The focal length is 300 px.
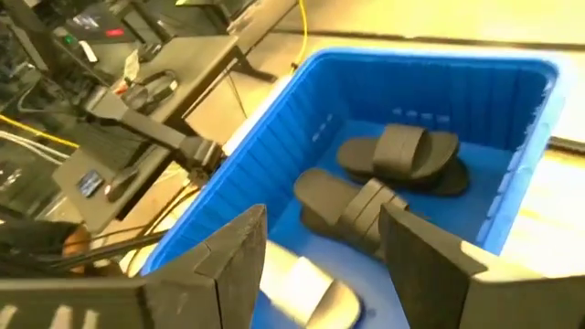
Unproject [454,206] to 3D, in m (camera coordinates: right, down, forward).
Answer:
(0.271, 0.071, 0.507)

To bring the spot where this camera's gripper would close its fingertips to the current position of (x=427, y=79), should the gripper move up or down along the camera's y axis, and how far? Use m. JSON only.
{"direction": "up", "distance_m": 0.167}

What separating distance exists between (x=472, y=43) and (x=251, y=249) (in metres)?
2.379

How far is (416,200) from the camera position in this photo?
0.538 m

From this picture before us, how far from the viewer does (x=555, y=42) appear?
1.697m

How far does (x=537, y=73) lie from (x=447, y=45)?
6.425ft

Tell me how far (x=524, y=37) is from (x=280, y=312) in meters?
2.188

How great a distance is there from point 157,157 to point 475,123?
88.1 centimetres

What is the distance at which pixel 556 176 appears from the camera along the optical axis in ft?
1.584

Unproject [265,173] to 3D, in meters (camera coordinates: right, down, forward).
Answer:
(-0.064, 0.016, 0.598)

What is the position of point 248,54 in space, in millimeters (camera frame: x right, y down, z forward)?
(-539, -1211, 3229)

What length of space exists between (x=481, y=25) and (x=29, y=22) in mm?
2429

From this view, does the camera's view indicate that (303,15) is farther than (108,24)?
Yes

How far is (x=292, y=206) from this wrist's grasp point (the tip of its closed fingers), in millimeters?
569

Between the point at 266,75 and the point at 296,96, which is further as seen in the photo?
the point at 266,75

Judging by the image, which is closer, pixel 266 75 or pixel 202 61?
pixel 202 61

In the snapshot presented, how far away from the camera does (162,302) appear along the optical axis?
39 mm

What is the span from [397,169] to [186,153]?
1.507ft

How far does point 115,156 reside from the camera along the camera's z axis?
1034 mm

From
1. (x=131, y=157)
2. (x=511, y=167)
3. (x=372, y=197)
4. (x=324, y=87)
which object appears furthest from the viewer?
(x=131, y=157)

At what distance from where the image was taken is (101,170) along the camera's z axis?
104.7cm

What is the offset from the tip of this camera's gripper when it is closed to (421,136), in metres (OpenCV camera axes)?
(0.198, -0.066, 0.386)

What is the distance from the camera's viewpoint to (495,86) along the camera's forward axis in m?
0.441

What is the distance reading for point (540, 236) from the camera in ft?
1.462

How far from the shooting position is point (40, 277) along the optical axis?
0.539 m

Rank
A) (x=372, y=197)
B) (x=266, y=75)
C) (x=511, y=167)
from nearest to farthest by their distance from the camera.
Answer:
(x=511, y=167), (x=372, y=197), (x=266, y=75)

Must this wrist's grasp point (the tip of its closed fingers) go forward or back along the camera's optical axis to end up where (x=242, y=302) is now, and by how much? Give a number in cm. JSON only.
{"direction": "back", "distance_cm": 3.4}
